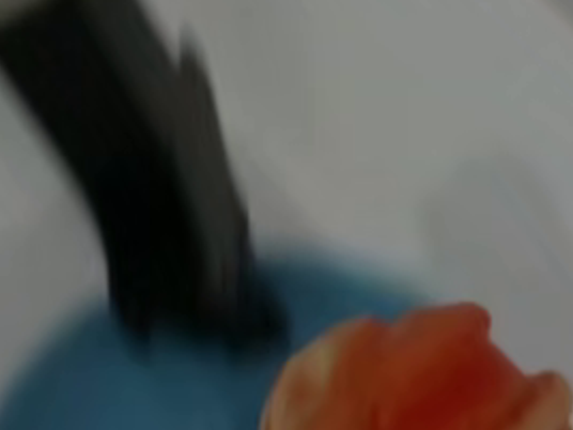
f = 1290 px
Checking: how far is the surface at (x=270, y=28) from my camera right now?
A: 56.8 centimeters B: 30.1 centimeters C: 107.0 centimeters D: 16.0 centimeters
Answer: A: 56.8 centimeters
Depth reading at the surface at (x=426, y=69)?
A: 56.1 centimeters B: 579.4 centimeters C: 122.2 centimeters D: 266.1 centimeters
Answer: A: 56.1 centimeters
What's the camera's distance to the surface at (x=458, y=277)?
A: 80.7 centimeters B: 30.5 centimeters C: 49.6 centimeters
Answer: C: 49.6 centimeters
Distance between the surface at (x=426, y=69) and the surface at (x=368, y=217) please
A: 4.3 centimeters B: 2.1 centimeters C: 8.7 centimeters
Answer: C: 8.7 centimeters
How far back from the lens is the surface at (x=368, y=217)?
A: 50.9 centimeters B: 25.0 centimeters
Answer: A: 50.9 centimeters
